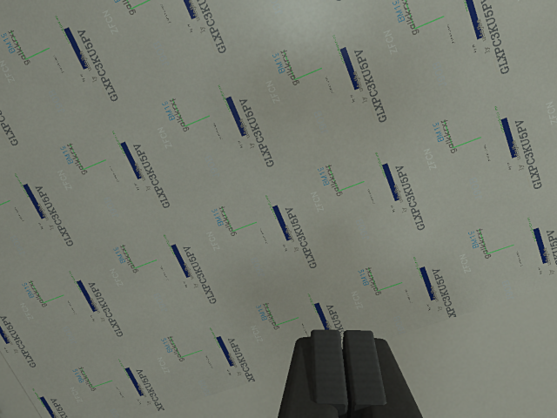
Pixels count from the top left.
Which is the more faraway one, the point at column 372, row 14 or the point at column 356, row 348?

the point at column 372, row 14

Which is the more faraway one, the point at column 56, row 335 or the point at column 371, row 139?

the point at column 56, row 335

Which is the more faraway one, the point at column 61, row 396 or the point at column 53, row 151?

the point at column 61, row 396

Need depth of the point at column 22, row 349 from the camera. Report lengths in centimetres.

24.7 cm

